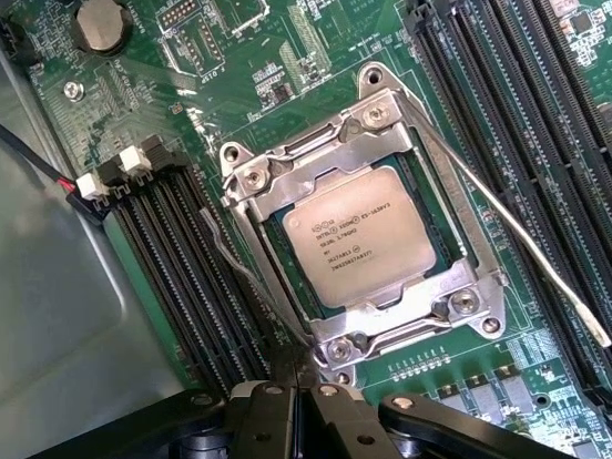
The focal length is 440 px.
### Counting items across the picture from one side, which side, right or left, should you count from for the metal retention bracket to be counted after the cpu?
right

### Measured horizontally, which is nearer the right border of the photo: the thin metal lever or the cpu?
the cpu

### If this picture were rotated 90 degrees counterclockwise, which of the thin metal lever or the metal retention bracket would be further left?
the metal retention bracket

